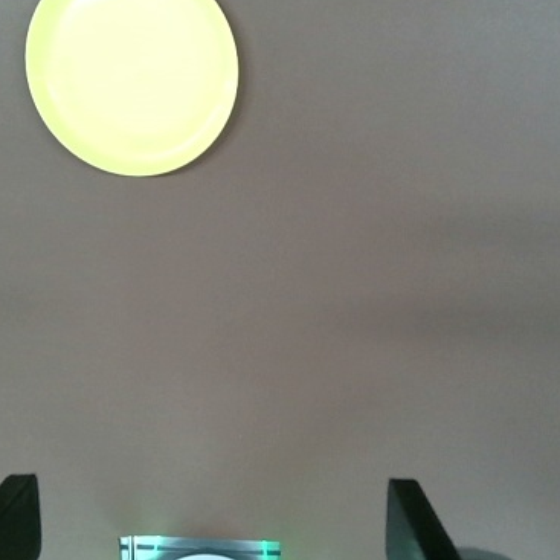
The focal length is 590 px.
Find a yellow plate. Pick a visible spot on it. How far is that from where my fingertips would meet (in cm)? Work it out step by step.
Where the fingertips would meet: pixel (219, 493), depth ≈ 16.4 cm
Yellow plate: pixel (130, 54), depth ≈ 52.3 cm
Forward = object depth - fingertip depth = 52.3 - 16.4 = 35.9 cm
Right of the fingertips ≈ -10.3 cm
Down from the fingertips ≈ -25.9 cm
Total distance = √(forward² + right² + down²) = √(35.9² + (-10.3)² + (-25.9)²) = 45.5 cm
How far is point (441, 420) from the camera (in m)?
0.66
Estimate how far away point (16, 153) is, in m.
0.56
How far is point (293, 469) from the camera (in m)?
0.68
